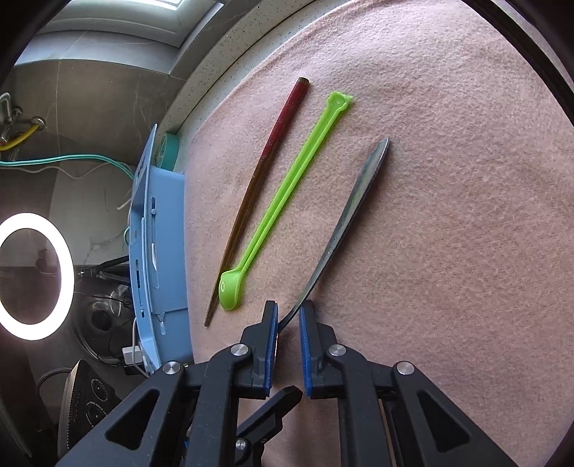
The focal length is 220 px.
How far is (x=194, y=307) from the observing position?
213 millimetres

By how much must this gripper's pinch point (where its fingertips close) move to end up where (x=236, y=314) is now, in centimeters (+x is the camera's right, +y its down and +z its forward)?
(-4.1, 1.3, 3.4)

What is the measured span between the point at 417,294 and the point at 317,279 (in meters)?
0.049

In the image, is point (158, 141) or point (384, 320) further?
point (158, 141)

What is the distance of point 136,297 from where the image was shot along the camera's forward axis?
0.318 m

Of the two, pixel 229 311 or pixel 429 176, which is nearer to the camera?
pixel 429 176

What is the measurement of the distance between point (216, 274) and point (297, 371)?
10.5 cm

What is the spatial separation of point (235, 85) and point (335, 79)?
0.761 feet

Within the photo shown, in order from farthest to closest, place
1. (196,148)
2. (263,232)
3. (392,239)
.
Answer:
(196,148)
(263,232)
(392,239)

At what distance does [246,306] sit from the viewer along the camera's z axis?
155mm

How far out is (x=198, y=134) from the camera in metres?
0.218

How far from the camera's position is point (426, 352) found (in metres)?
0.072

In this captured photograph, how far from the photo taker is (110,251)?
17.50 inches

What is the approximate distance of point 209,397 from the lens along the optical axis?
5.3 centimetres

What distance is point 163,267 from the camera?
0.222 meters

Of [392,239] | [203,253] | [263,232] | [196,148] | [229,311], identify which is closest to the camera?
[392,239]

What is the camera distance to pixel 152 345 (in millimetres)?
297

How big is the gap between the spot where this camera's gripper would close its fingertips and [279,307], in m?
0.008

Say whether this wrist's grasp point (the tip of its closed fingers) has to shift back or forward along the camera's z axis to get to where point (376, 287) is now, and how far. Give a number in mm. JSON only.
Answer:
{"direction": "back", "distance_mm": 39}

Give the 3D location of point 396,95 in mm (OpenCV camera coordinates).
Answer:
(52, -74, 77)

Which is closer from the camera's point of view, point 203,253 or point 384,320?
point 384,320

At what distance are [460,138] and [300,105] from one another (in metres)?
0.097

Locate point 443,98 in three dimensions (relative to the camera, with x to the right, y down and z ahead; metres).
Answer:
(0.068, -0.066, 0.062)

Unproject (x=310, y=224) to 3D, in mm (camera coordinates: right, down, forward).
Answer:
(12, -14, 116)

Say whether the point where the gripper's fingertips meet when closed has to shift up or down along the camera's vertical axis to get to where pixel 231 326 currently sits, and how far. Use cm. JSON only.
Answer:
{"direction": "down", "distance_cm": 2.5}

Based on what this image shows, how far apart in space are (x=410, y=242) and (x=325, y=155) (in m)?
0.062

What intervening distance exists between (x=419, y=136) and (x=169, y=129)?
50.5 cm
